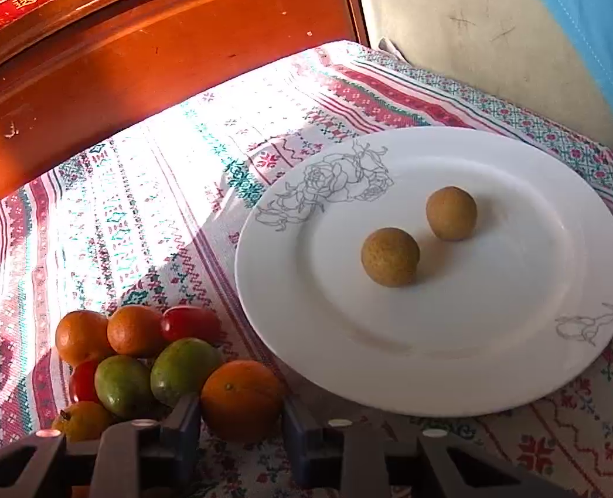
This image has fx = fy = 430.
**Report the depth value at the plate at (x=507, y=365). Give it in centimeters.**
15

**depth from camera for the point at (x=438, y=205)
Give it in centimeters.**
21

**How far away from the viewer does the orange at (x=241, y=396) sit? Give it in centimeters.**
13

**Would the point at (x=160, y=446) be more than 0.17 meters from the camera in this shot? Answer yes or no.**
no

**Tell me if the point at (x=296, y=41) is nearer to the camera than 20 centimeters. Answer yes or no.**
no

